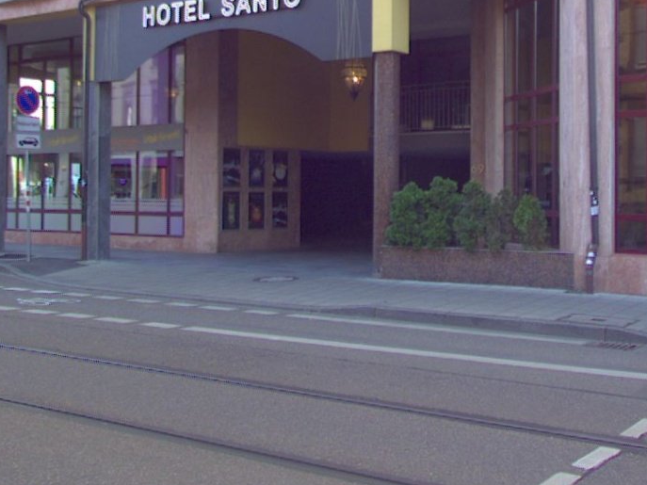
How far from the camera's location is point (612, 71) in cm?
1237

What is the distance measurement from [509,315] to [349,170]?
833 inches

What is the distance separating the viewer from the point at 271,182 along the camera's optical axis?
22142 millimetres

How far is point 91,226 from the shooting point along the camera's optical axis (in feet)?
62.3

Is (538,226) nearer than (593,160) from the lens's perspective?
No

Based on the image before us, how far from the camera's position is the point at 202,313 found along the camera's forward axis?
12.3 meters

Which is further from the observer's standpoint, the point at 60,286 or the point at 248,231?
the point at 248,231

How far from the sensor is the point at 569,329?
1021cm

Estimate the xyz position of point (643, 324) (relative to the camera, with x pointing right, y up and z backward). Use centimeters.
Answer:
(357, -89, -1035)

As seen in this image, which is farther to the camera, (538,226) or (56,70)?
(56,70)

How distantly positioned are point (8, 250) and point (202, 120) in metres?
6.31

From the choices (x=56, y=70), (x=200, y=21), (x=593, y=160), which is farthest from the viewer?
(x=56, y=70)

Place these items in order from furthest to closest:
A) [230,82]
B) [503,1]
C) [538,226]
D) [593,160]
[230,82], [503,1], [538,226], [593,160]

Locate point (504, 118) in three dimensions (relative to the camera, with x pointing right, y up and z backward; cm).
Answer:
(305, 203, -1558)

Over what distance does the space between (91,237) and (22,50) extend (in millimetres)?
8442

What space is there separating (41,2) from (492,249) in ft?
37.3

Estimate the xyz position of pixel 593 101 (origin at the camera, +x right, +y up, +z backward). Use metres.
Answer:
(3.66, 1.86, -12.43)

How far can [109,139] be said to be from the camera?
19.1 m

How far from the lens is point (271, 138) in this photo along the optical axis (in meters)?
22.1

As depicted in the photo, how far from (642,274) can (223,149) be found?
11010 millimetres

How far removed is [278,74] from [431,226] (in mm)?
9209

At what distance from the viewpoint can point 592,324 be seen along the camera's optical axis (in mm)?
10241

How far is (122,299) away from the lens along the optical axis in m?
14.2
